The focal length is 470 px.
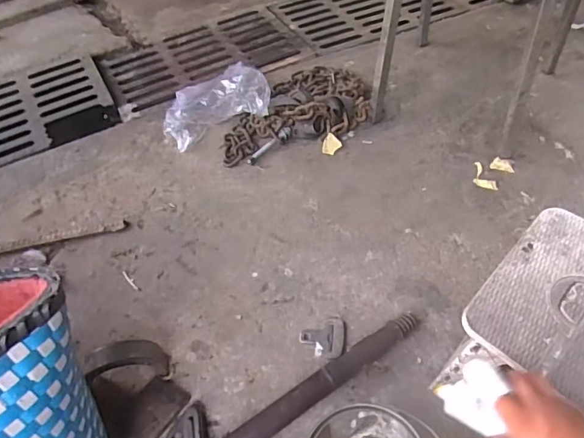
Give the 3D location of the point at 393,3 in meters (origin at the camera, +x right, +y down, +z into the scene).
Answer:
(0.220, -0.466, 1.003)

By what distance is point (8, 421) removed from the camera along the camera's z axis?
506mm

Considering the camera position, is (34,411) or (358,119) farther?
(358,119)

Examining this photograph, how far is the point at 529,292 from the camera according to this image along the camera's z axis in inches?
23.76

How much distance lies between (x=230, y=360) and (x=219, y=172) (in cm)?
48.0

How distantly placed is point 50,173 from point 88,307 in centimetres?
43.8

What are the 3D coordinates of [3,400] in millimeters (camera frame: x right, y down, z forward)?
(-289, 182, 496)

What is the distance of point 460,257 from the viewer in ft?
3.016

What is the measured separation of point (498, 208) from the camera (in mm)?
995

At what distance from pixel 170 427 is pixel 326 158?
66.7 centimetres

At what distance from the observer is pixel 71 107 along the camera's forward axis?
4.526 ft

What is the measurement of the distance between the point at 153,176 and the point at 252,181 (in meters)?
0.245

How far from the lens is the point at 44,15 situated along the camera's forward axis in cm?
179.4

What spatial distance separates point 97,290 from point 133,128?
19.27 inches

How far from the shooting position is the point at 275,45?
1515mm

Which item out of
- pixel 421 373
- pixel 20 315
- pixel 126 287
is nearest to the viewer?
pixel 20 315

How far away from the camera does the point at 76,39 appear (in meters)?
1.665

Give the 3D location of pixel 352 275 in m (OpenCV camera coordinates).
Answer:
(0.119, 0.111, 0.911)

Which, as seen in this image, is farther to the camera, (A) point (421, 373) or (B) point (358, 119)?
(B) point (358, 119)

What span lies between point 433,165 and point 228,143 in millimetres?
501

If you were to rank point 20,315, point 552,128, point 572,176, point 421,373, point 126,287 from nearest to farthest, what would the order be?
1. point 20,315
2. point 421,373
3. point 126,287
4. point 572,176
5. point 552,128

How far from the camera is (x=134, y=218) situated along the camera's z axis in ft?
3.464

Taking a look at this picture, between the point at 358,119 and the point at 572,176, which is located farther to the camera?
the point at 358,119
